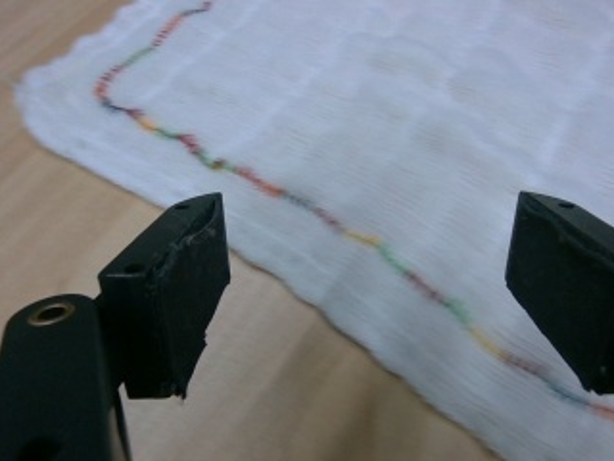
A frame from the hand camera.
Q: For this image, is the camera closer to the point at (313, 310) or not, when compared with the point at (152, 183)? (yes/no)
A: Yes
Q: Need depth of the point at (517, 248) from the camera.
A: 90 millimeters
Q: What's the camera's distance to the point at (66, 214)?
A: 165 millimeters
Q: What depth does the camera see the hem at (338, 225) at?
A: 149 millimeters
Q: At what distance from the camera does the point at (340, 200) appear?
A: 153 millimeters
Q: Between the point at (559, 72) and the point at (461, 223), which is nearer the lens?
A: The point at (461, 223)
Q: Taking depth into account, what's the distance between the hem at (338, 225) and the point at (313, 310)?
A: 32 millimeters
